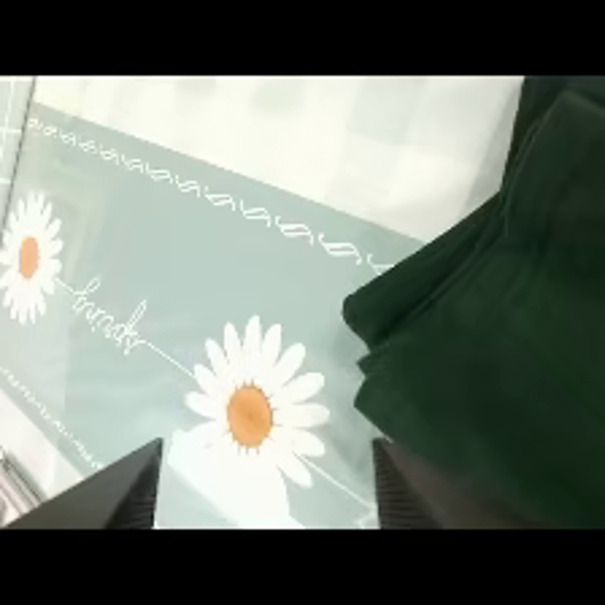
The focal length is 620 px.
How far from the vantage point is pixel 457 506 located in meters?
0.143

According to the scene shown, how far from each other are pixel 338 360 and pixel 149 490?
153mm

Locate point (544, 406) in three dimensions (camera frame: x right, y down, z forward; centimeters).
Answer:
(10.9, 2.7, 24.0)

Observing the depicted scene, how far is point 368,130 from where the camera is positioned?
0.971ft

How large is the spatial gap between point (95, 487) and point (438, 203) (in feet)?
0.633

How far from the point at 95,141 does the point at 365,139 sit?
0.247 meters

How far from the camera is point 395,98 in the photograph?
11.25 inches

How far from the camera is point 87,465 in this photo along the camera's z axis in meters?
0.486

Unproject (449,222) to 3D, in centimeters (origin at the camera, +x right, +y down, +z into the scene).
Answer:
(8.1, -4.9, 26.8)

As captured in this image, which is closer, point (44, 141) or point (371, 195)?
point (371, 195)

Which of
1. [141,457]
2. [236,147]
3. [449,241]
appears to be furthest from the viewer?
[236,147]

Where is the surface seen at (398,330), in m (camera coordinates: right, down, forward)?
(0.062, -0.002, 0.282)

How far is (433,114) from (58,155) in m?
0.339

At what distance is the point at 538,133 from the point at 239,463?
232mm

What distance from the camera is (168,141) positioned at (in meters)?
0.403

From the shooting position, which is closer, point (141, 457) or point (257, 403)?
point (141, 457)

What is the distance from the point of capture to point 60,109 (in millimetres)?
501

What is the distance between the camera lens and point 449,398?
0.265 metres

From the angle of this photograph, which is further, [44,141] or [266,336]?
[44,141]

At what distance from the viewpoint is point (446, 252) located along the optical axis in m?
0.262

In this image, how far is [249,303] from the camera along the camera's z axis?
1.163 ft

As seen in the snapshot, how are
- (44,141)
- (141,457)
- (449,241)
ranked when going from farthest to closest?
(44,141), (449,241), (141,457)

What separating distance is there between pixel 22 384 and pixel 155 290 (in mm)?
218
